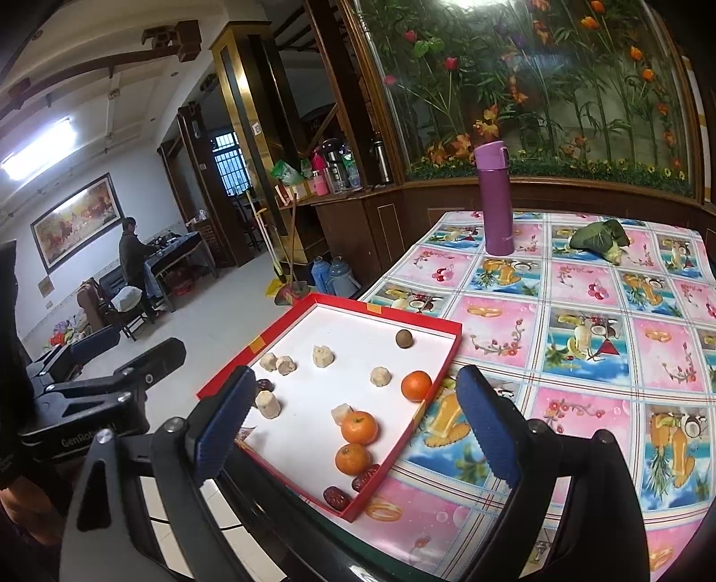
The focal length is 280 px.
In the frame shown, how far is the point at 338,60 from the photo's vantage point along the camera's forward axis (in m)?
1.253

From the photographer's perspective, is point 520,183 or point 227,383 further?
point 520,183

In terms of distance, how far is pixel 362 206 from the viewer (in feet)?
5.107

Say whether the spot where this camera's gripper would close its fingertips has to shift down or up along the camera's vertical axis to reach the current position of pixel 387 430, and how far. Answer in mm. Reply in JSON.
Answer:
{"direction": "down", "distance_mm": 100}

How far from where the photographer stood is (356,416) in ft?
0.806

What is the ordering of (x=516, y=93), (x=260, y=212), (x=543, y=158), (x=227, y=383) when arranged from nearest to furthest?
(x=227, y=383)
(x=516, y=93)
(x=543, y=158)
(x=260, y=212)

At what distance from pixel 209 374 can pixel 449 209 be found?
1.873m

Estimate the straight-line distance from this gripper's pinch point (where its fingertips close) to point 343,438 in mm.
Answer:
168

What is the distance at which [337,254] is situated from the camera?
194.5cm

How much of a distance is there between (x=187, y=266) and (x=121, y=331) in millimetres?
1449

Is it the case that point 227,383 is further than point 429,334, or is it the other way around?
point 429,334

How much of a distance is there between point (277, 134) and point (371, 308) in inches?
82.11

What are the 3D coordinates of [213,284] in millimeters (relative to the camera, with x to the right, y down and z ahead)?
(-1901, -143, 3357)

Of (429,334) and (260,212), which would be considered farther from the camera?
(260,212)

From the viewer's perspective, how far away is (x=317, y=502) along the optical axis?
18.4cm

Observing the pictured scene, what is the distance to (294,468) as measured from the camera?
234 millimetres

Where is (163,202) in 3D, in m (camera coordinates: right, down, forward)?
(-3.348, -1.624, 3.757)

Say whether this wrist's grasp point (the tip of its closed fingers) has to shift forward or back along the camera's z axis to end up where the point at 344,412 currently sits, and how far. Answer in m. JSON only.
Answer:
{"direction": "forward", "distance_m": 0.138}

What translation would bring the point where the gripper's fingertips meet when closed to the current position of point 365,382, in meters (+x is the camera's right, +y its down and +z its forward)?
(0.011, 0.067, 0.186)

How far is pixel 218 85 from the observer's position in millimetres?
2195

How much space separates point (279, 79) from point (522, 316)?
8.126 ft

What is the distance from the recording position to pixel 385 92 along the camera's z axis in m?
1.254

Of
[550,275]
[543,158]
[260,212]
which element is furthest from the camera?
[260,212]

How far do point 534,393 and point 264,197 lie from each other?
2.404 metres

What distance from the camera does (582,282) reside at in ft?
1.129

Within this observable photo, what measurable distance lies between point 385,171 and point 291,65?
10.890 feet

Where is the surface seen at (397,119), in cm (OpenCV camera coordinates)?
(24.3, -101.2, 134.1)
